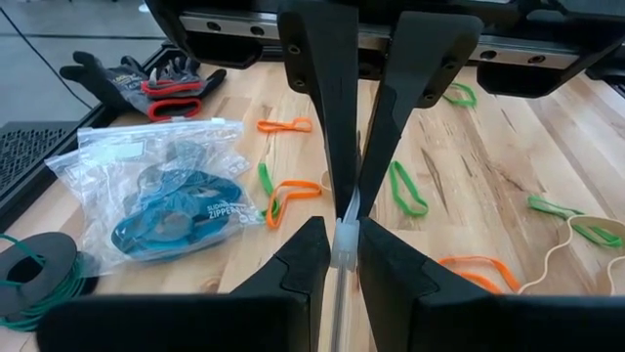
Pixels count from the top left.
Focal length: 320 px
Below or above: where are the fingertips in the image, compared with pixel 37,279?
In the image, the fingertips are above pixel 37,279.
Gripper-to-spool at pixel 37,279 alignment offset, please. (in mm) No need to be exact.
Aligning the claw with the spool at pixel 37,279 in the tool frame takes 216 mm to the left and 94 mm down.
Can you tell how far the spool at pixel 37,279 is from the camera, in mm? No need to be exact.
The spool at pixel 37,279 lies at roughly 232 mm from the camera.
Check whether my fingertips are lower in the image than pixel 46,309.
No.
